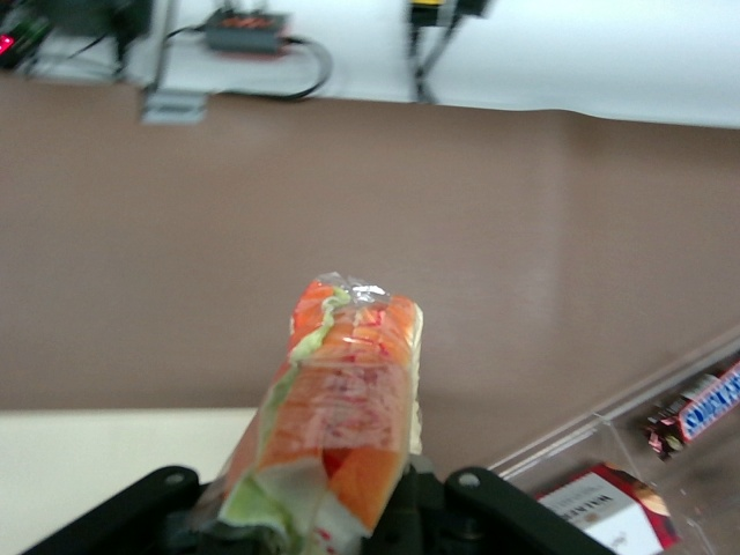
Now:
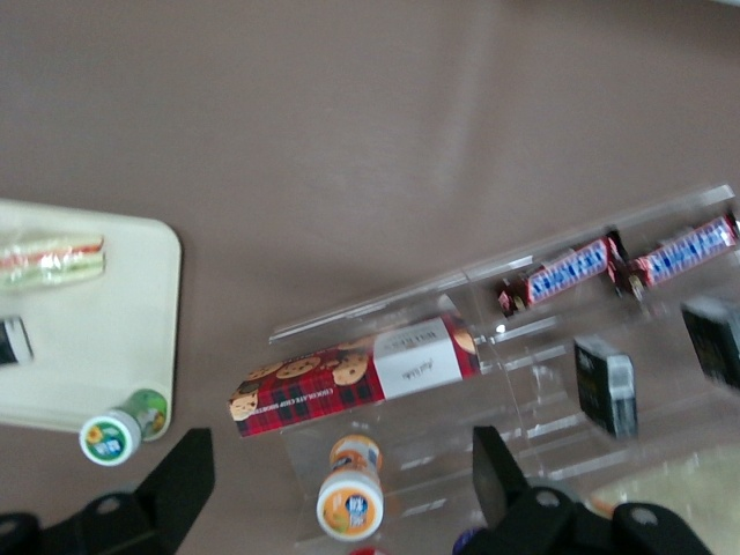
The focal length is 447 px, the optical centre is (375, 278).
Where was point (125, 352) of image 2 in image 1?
out of view
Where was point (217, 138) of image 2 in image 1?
hidden
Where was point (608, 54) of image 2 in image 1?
[677, 185]
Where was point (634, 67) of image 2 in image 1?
[704, 192]
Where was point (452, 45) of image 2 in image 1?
[532, 200]
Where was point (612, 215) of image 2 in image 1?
[728, 332]
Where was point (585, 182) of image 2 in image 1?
[694, 302]
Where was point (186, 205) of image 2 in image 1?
hidden
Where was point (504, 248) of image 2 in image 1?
[633, 382]
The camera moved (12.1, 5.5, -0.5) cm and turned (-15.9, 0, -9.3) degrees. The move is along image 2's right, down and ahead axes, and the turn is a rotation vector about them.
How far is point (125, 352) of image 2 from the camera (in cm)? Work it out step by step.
In image 1: out of view, so can't triangulate
Depth by eye ≈ 52.9 cm
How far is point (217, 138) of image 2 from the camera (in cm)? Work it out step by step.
In image 1: hidden, so can't triangulate
Depth by eye ≈ 50.1 cm
